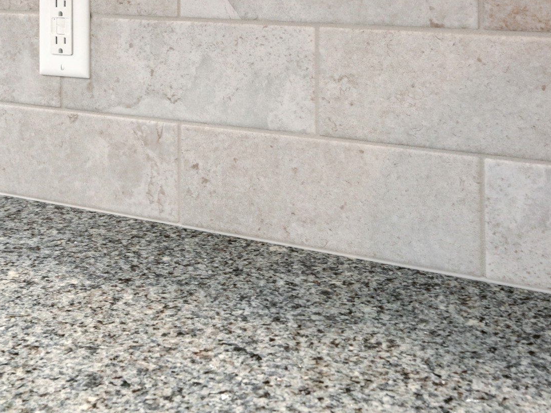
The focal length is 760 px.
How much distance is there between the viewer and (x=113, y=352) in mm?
674

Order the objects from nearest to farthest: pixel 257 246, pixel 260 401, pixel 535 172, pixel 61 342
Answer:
pixel 260 401 < pixel 61 342 < pixel 535 172 < pixel 257 246

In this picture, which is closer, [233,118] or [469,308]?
[469,308]

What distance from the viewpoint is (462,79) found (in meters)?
0.85

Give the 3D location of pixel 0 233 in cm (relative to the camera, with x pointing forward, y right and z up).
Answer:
(105, -38, -4)

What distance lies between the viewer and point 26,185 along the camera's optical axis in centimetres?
123

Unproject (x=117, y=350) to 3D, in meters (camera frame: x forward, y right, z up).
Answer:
(0.68, -0.14, -0.13)

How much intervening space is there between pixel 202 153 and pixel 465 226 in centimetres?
38

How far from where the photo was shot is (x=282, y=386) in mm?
612

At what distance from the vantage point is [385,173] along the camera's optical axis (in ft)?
3.01

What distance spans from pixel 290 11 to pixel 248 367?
1.63 feet

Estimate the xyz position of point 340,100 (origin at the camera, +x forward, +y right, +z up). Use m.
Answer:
(0.94, 0.08, 0.13)

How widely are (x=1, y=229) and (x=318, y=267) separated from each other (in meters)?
0.46

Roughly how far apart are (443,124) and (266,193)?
0.86 feet

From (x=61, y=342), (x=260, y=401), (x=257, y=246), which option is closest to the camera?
(x=260, y=401)

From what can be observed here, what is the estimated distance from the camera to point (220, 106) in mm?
1034

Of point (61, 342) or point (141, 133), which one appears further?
point (141, 133)

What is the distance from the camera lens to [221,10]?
3.32ft

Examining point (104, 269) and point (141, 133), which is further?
point (141, 133)

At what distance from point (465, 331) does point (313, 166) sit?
32 centimetres

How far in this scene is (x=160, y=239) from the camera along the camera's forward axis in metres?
1.04

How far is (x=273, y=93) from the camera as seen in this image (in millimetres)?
988

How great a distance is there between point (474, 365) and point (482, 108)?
0.31 metres
